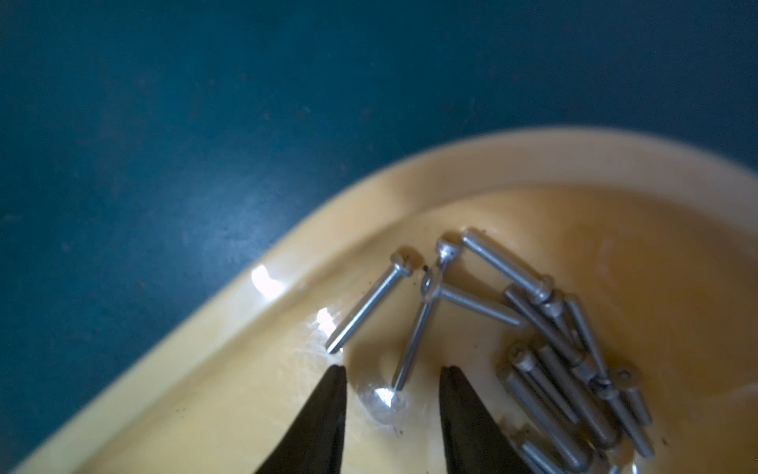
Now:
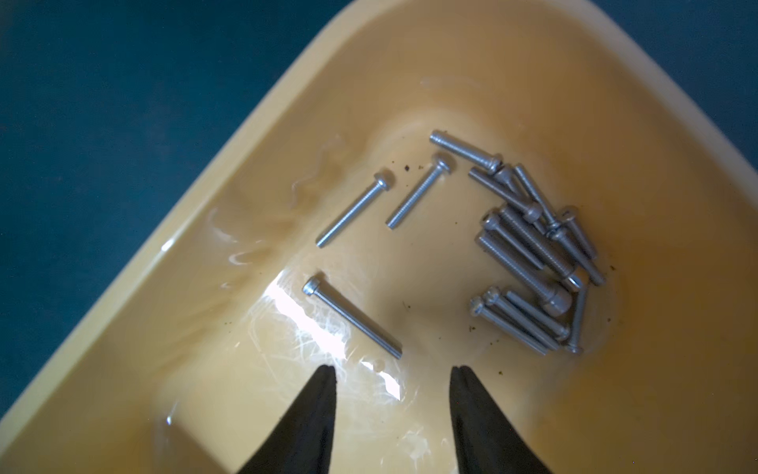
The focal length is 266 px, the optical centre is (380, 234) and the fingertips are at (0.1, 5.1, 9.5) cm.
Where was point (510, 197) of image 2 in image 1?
[556, 339]
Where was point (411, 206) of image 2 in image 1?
[425, 319]
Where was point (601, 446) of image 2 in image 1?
out of view
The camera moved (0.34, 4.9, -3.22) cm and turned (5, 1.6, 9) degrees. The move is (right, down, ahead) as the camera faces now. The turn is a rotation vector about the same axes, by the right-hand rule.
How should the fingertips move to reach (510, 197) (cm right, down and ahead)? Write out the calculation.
In image 1: (556, 339)
Lens distortion: small
Corrected for the turn = (556, 339) rotated by (-5, -1.6, -9) degrees = (567, 335)
Disparity in y = 335 - 197 = 138 px
Pixels from centre = 335 - 234 = 101 px
Depth = (focal length × move down - pixels from centre × move ahead) / disparity = (266 × 4.9 - 101 × (-3.22)) / 138 = (1303.4 - (-325.22)) / 138 = 1628.62 / 138 = 11.8 cm
Right of the camera = (x - centre x) × depth / focal length = (510 - 380) × 11.8 / 266 = 5.8 cm
Down from the camera = (y - centre y) × depth / focal length = (197 - 234) × 11.8 / 266 = -1.6 cm
Offset = (right, down, depth) - fingertips = (5.8, -1.6, 11.8) - (0.1, 5.1, 9.5) = (5.7, -6.7, 2.3) cm
Between the fingers? no
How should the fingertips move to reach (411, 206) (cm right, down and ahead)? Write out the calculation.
In image 1: (425, 319)
Lens distortion: small
Corrected for the turn = (425, 319) rotated by (-5, -1.6, -9) degrees = (434, 337)
Disparity in y = 337 - 206 = 131 px
Pixels from centre = 337 - 234 = 103 px
Depth = (focal length × move down - pixels from centre × move ahead) / disparity = (266 × 4.9 - 103 × (-3.22)) / 131 = (1303.4 - (-331.66)) / 131 = 1635.06 / 131 = 12.5 cm
Right of the camera = (x - centre x) × depth / focal length = (411 - 380) × 12.5 / 266 = 1.5 cm
Down from the camera = (y - centre y) × depth / focal length = (206 - 234) × 12.5 / 266 = -1.3 cm
Offset = (right, down, depth) - fingertips = (1.5, -1.3, 12.5) - (0.1, 5.1, 9.5) = (1.4, -6.4, 3.0) cm
Between the fingers? no
